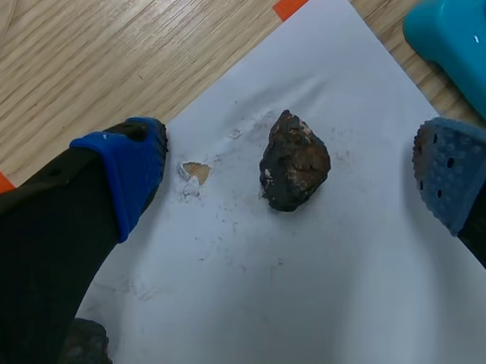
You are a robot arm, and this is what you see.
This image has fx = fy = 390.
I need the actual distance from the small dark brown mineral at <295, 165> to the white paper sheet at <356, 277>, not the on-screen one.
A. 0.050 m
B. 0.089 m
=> A
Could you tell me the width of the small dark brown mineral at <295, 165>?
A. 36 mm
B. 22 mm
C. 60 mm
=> B
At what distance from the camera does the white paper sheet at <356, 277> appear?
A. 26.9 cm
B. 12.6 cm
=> B
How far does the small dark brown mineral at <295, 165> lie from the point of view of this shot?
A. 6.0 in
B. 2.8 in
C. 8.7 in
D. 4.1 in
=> D
